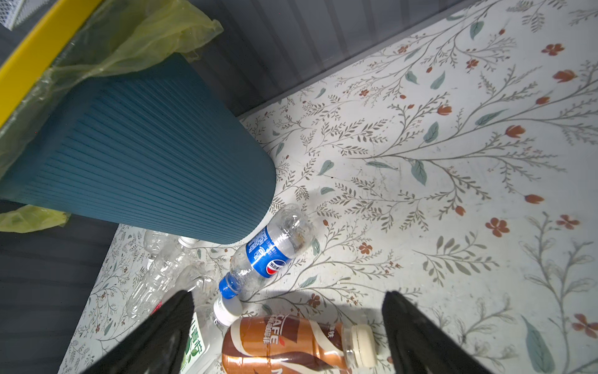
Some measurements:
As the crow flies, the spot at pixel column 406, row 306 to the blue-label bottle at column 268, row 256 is 21 cm.
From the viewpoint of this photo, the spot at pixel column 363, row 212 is 28 cm away.
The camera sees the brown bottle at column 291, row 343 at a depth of 21 cm.
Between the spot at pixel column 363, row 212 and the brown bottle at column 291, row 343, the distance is 17 cm.
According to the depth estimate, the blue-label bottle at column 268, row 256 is 27 cm from the camera.
